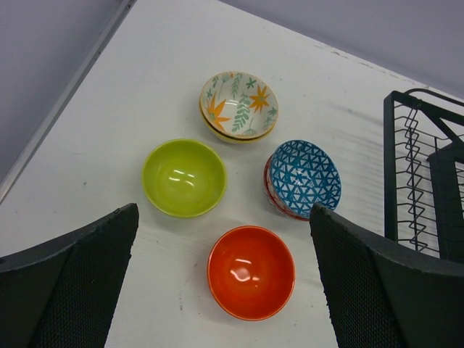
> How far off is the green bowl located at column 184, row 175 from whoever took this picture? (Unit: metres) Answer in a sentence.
Measured from the camera, the green bowl located at column 184, row 175 is 0.404 m away.
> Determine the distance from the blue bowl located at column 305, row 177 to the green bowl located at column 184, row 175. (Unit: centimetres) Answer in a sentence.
Measured in 3D, the distance from the blue bowl located at column 305, row 177 to the green bowl located at column 184, row 175 is 18.8 cm.
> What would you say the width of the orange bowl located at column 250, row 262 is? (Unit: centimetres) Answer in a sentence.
The real-world width of the orange bowl located at column 250, row 262 is close to 11.0 cm.
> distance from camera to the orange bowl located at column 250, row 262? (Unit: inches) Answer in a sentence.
Measured from the camera, the orange bowl located at column 250, row 262 is 15.0 in away.
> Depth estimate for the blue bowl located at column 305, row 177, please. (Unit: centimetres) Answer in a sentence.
From the lens, the blue bowl located at column 305, row 177 is about 44.7 cm away.
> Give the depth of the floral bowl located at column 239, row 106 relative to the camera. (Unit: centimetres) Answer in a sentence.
The depth of the floral bowl located at column 239, row 106 is 47.5 cm.
